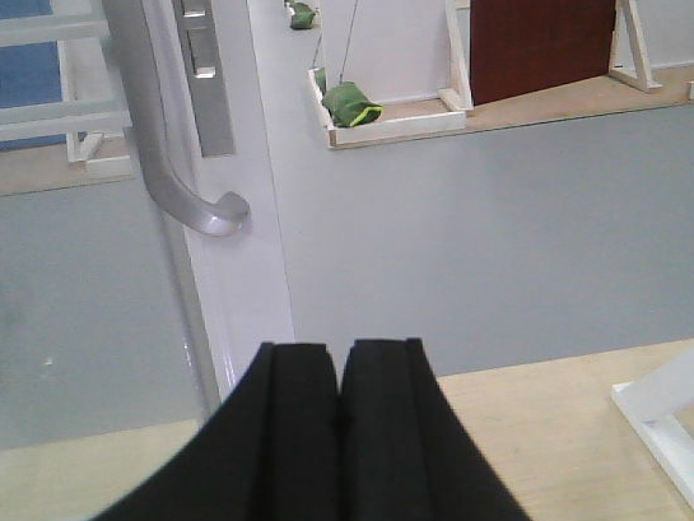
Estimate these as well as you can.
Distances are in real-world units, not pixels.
A straight line from point column 203, row 257 to point column 259, row 217 would be 0.06 metres long.
The camera sees point column 616, row 77 at a depth of 3.14 metres.
The nearer to the camera, of point column 259, row 217 and point column 380, row 98, is point column 259, row 217.
From the lens, point column 545, row 98 is about 3.03 metres away.
The distance from the camera to point column 511, row 415 is 1.31 metres.
Looking through the camera, point column 203, row 257 is about 0.53 metres away.
By my estimate, point column 450, row 235 is 2.01 metres from the camera.
The segment joining point column 616, row 77 and point column 511, row 415 has a length of 2.43 metres.
